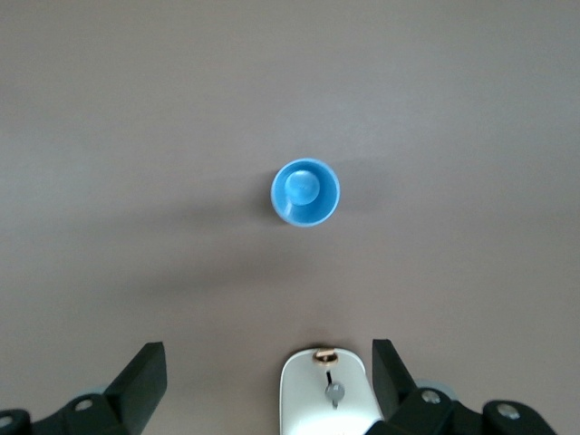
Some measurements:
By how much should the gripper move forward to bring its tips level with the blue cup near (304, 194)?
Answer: Around 15.0 inches
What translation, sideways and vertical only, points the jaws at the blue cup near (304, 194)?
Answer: 1.3 inches to the right; 2.1 inches up
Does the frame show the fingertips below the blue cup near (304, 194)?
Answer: Yes
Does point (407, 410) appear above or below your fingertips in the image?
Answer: Below
